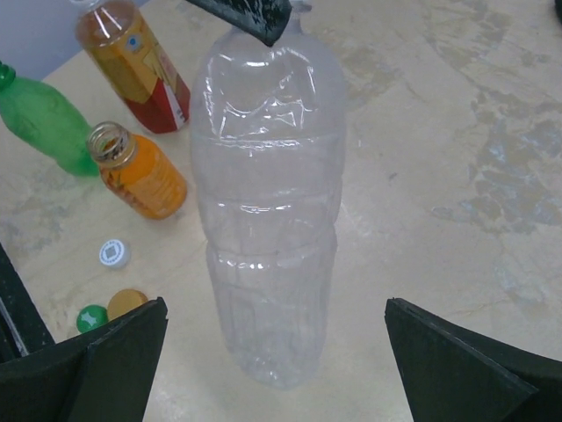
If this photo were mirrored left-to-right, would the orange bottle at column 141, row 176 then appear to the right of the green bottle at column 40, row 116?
no
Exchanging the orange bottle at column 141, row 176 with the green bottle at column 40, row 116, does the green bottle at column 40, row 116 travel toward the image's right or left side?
right
